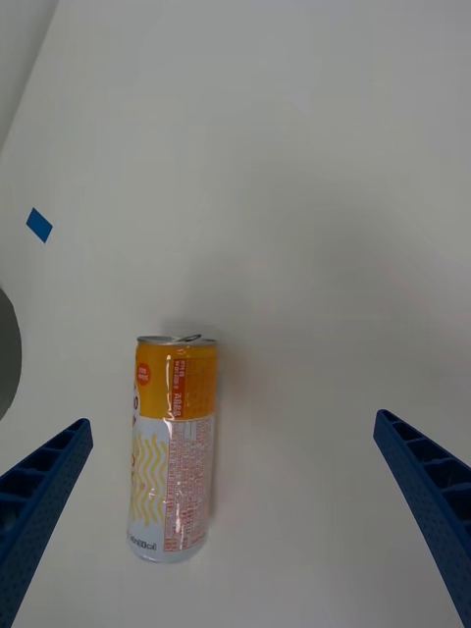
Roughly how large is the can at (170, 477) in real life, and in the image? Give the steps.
True span ≈ 13.1 cm
Endpoints: (166, 562), (177, 338)
Span in the image = √((177 − 166)² + (562 − 338)²) = 224 px
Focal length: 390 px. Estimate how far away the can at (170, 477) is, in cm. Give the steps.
Depth = focal length × true span / span in the image = 390 × 13.1 / 224 = 22.8 cm
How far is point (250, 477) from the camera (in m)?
0.250
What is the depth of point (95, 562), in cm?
31.4
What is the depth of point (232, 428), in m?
0.258
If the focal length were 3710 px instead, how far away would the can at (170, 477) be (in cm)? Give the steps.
Depth = focal length × true span / span in the image = 3710 × 13.1 / 224 = 217.0 cm
